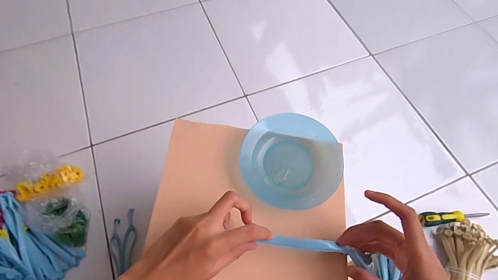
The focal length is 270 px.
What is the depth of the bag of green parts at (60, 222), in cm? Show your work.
Edges: (25, 220), (90, 220)
Physical span across the line of sight ~ 13.2 cm
Apparent span = 90 - 25 = 65 px
Depth = focal length * physical span / apparent span = 270 * 13.2 / 65 = 54.8 cm
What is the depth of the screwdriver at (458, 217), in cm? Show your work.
Edges: (418, 216), (489, 214)
Physical span across the line of sight ~ 15.4 cm
Apparent span = sqrt((489 - 418)**2 + (216 - 214)**2) = 71 px
Depth = focal length * physical span / apparent span = 270 * 15.4 / 71 = 58.6 cm
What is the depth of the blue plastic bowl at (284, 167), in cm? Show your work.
Edges: (238, 162), (343, 163)
Physical span across the line of sight ~ 14.0 cm
Apparent span = sqrt((343 - 238)**2 + (163 - 162)**2) = 105 px
Depth = focal length * physical span / apparent span = 270 * 14.0 / 105 = 36.0 cm
